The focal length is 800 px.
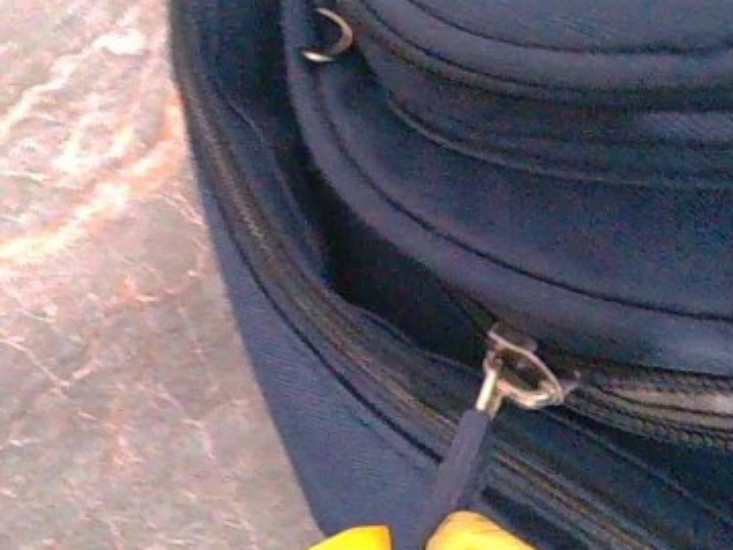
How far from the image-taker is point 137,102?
212mm

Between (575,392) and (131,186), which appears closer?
(575,392)

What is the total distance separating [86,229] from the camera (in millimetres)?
202

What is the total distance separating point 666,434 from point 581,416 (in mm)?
13

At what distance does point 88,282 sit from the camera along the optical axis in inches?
7.79

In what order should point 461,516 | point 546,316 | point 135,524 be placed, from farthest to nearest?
1. point 135,524
2. point 546,316
3. point 461,516

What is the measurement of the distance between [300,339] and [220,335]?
0.189 ft

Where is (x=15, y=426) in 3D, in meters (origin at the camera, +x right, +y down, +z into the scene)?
(-0.081, 0.035, 0.188)

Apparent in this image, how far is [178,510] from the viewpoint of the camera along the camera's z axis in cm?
18.0

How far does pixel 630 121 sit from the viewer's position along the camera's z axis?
102 mm

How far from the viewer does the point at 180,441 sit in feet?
0.605

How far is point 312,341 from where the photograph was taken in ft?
0.451

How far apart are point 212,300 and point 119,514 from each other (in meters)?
0.052

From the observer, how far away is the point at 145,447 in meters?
0.184

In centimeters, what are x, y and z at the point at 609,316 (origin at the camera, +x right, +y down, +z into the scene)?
(3.4, 0.6, 11.0)

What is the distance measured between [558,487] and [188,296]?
107 mm

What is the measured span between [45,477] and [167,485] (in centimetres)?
2.8

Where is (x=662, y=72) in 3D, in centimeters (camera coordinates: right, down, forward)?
(3.7, -2.5, 9.7)

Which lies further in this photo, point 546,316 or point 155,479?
point 155,479

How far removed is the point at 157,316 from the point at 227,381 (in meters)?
0.024

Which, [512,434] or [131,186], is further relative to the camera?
[131,186]

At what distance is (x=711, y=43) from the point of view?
0.094 m

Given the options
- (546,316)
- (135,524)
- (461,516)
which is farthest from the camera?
(135,524)
